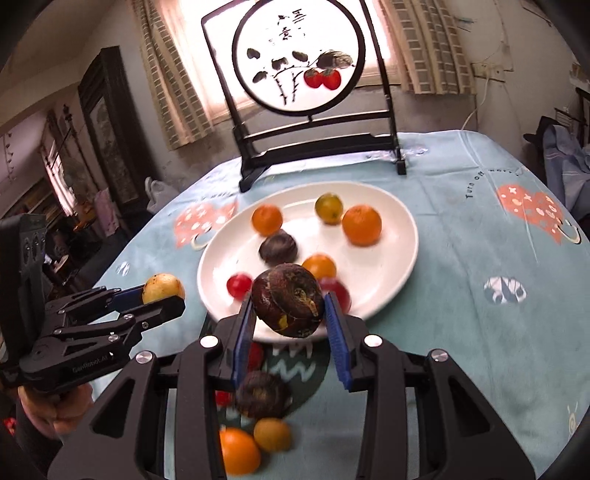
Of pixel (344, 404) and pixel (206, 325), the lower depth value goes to pixel (344, 404).
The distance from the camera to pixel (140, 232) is 18.7 in.
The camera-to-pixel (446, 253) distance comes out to 8.0 in.
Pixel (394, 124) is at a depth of 14.5 in.
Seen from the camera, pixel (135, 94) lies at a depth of 41.7 in.
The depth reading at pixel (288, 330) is 4.1 in.
